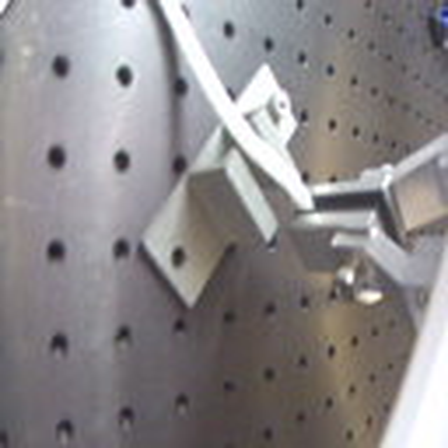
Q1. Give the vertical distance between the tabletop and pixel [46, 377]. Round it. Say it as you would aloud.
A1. zero inches

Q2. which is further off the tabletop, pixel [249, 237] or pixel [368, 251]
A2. pixel [368, 251]

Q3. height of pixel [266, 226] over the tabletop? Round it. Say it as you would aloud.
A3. one inch

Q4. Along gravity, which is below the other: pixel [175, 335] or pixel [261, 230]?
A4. pixel [175, 335]

